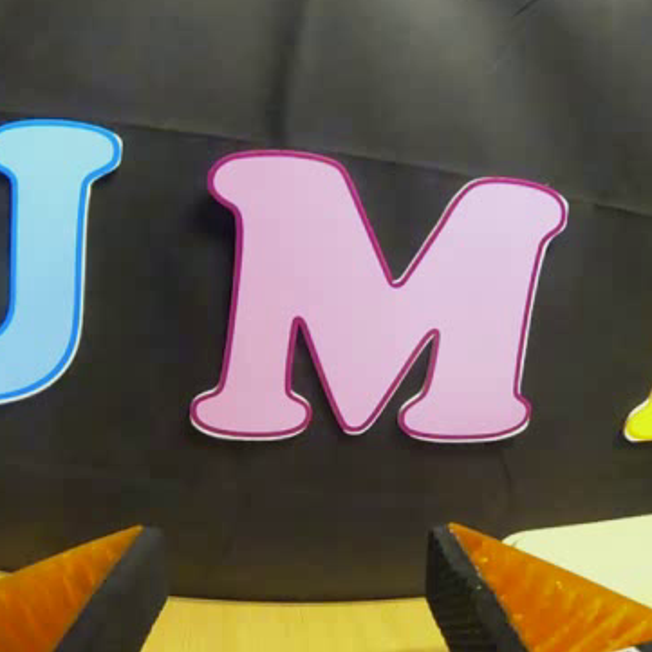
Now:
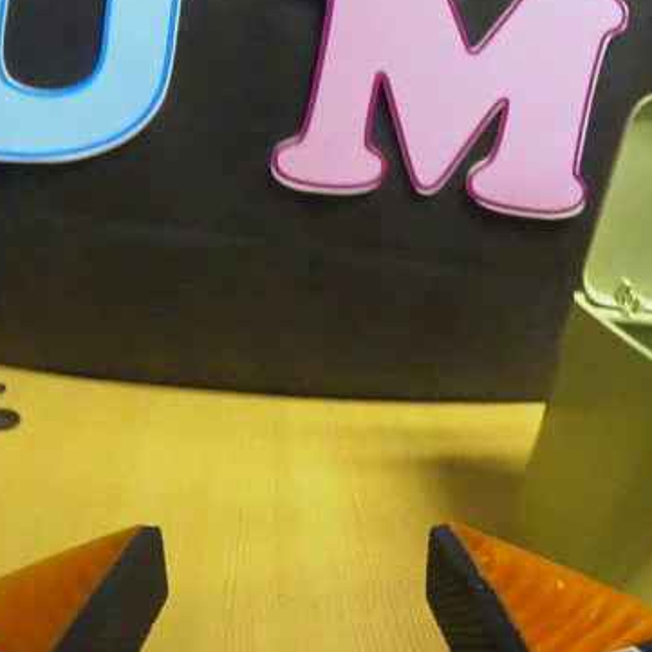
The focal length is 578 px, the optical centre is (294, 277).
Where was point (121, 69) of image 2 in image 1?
[33, 317]
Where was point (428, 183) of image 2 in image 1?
[357, 424]
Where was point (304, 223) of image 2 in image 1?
[231, 464]
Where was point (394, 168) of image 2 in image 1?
[319, 413]
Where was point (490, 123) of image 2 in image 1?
[419, 358]
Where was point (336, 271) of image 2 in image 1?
[269, 506]
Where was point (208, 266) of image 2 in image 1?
[138, 503]
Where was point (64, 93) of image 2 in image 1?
out of view
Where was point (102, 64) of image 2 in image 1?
[13, 311]
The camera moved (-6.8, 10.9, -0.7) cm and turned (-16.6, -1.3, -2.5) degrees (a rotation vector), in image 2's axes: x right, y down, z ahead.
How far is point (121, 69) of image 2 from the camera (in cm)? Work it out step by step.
Same point in image 1: (33, 317)
Lens distortion: too large to triangulate
Depth ≈ 51.0 cm
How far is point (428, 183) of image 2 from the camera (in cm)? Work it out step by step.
Same point in image 1: (357, 424)
Lens distortion: too large to triangulate
Depth ≈ 58.1 cm
